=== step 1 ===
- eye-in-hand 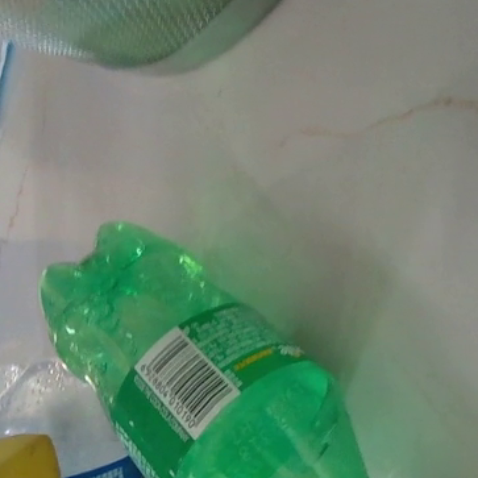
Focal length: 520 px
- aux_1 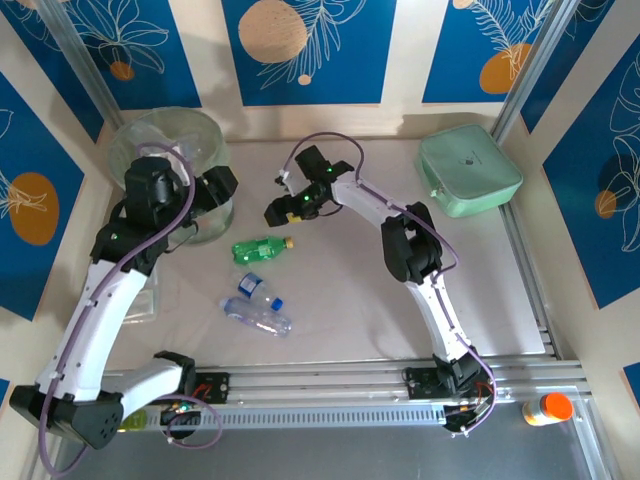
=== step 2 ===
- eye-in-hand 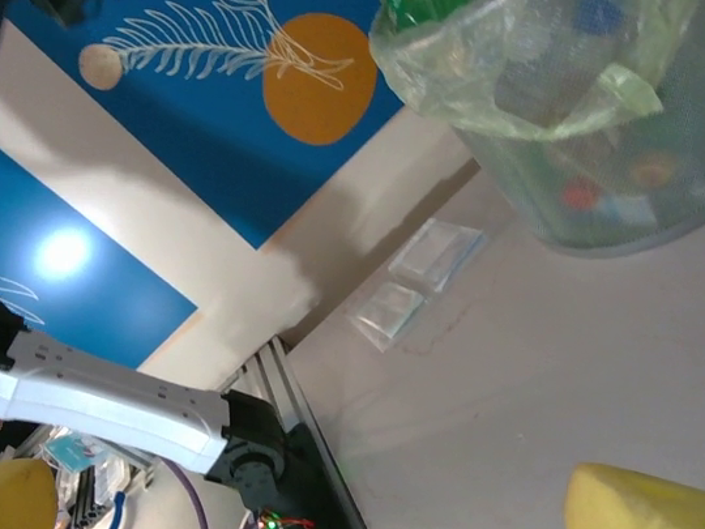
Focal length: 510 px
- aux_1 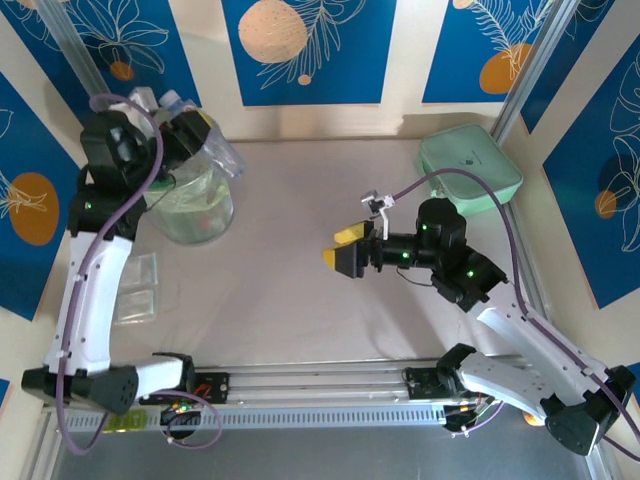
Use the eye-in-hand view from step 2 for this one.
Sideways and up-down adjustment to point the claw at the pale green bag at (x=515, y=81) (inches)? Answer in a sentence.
5.7 in right and 2.0 in up should do it.

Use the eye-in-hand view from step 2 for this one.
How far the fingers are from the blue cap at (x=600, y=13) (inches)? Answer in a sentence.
The blue cap at (x=600, y=13) is 14.4 in away.

